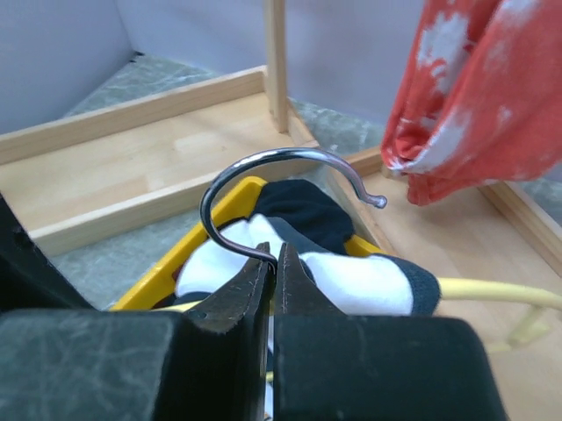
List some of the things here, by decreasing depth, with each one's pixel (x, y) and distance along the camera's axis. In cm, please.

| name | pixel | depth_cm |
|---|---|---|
| white and black cloth | [295, 212] | 42.7 |
| yellow plastic bin | [157, 284] | 42.6 |
| red and white cloth | [479, 101] | 28.5 |

